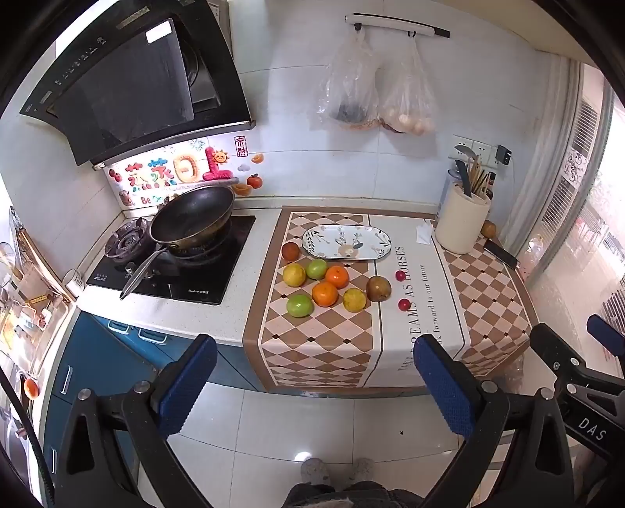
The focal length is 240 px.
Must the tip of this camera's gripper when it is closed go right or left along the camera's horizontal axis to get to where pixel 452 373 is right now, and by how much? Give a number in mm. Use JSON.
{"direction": "right", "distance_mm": 54}

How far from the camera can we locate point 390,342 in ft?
1.722

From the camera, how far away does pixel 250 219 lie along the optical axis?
0.871 m

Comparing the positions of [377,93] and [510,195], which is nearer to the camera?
[377,93]

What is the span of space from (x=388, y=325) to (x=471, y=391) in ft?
1.704

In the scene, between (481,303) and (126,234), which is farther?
(126,234)

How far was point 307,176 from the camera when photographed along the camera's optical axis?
828 mm

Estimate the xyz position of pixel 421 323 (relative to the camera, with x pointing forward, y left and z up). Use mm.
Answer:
(552, -272, -148)

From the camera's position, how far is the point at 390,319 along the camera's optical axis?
56.9 centimetres

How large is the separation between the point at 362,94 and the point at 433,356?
0.652 meters

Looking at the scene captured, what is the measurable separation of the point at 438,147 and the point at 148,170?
1.160 metres

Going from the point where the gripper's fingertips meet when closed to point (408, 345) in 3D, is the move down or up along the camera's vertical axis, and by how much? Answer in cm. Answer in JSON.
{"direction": "down", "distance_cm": 15.6}

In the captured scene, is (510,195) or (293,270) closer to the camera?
(293,270)

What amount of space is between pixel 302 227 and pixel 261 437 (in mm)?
1040

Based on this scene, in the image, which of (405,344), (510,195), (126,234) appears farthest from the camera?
(126,234)

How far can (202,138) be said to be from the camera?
716 mm

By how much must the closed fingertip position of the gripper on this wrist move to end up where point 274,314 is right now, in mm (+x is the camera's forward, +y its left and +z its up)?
(460, 102, -89)

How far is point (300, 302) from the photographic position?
567mm

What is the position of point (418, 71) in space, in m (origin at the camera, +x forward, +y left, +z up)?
(0.460, -0.293, 0.547)

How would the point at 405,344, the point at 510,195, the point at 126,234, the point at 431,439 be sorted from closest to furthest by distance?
1. the point at 405,344
2. the point at 510,195
3. the point at 126,234
4. the point at 431,439

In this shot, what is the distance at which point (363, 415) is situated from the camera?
3.416 ft

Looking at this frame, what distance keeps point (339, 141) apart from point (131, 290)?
755mm

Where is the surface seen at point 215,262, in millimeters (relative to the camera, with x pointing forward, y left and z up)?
(720, 315, 11)

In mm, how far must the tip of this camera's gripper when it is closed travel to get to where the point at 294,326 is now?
453

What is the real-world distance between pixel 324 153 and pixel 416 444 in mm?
1400

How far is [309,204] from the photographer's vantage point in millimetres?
903

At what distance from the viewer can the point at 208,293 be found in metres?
0.635
